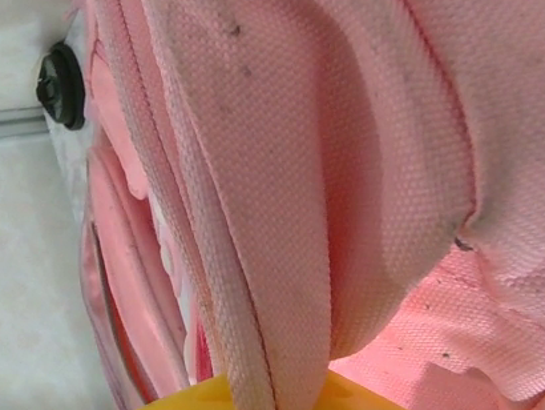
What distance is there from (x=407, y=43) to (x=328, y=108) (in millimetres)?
13

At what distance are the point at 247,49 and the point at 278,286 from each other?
0.030 meters

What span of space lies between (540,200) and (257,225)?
0.039 metres

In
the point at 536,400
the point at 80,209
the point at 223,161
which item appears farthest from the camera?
the point at 80,209

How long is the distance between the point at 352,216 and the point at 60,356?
685 mm

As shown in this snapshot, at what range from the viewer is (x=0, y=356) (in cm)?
63.0

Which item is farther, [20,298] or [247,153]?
[20,298]

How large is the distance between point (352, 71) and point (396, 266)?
0.091ft

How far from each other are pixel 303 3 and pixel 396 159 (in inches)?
0.93

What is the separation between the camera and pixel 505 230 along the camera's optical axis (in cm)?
7.4

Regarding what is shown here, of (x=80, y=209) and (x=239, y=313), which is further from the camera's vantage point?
(x=80, y=209)

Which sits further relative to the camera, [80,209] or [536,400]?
[80,209]

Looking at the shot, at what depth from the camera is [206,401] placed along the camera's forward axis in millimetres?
77

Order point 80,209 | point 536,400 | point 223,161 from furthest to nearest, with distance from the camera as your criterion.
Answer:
1. point 80,209
2. point 536,400
3. point 223,161

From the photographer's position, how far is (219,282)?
0.066m

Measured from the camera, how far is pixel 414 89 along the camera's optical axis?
2.63 inches

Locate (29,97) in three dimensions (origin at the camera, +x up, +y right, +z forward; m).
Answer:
(0.138, -0.313, 0.665)

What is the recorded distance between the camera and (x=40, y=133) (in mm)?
713

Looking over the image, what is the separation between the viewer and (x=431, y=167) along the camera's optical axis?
68mm

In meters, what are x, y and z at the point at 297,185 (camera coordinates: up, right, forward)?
(0.003, 0.003, 0.068)

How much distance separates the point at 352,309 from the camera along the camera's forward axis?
7.8 cm

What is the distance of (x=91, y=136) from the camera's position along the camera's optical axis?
53.3cm

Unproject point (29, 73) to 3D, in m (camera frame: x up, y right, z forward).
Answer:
(0.152, -0.281, 0.597)
